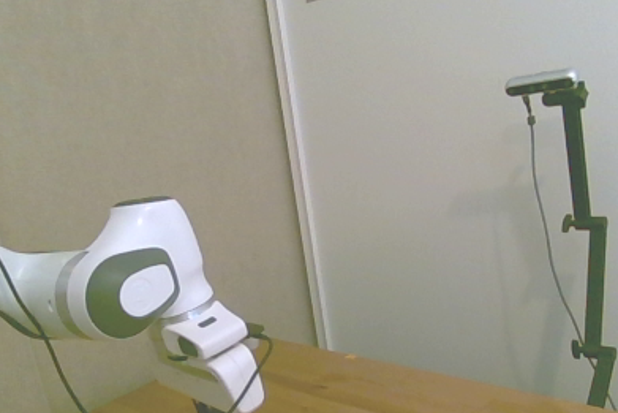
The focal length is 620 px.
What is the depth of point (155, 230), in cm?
66.6
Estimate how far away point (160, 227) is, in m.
0.670
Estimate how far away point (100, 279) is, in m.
0.600
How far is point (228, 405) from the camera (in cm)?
70.7
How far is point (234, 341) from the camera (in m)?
0.692
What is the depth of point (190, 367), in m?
0.748
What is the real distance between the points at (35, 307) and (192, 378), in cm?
19.7
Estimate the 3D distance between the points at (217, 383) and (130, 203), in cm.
22.1
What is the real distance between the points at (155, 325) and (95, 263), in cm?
12.1
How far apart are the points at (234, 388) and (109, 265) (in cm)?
18.9
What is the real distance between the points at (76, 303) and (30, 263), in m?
0.101
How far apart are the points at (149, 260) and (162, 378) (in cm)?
24.3
